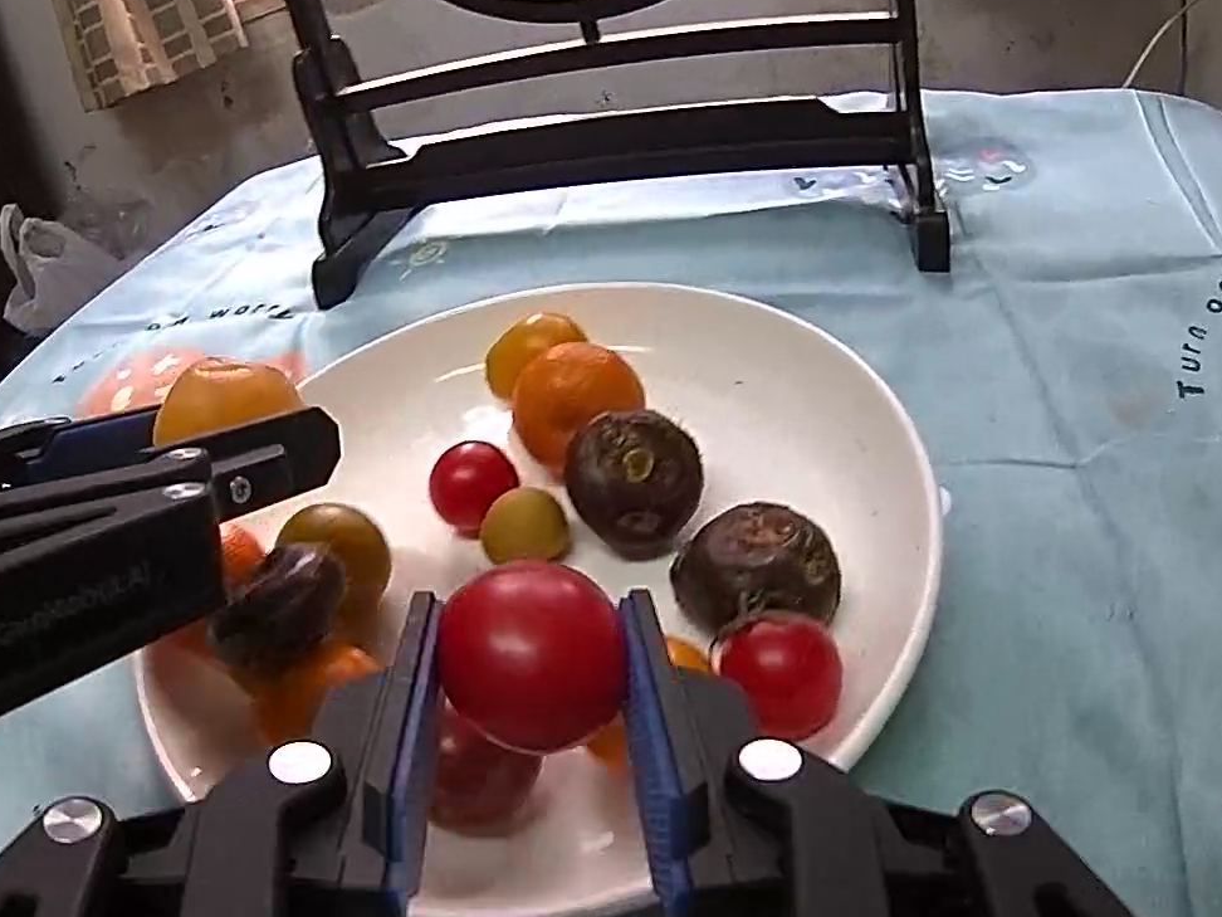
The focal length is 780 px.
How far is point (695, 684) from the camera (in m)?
0.096
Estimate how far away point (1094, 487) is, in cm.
20.5
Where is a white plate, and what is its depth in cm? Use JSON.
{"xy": [787, 419], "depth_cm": 26.5}
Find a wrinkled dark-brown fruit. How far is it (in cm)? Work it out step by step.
Pixel: (634, 464)
Edges: (588, 525), (681, 428)
Apparent size = sqrt((681 - 588)^2 + (525 - 428)^2) = 134 px
Physical size: about 4.1 cm
Distance from the camera = focal length * physical size / apparent size = 780 * 4.1 / 134 = 23.9 cm
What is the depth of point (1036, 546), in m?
0.203
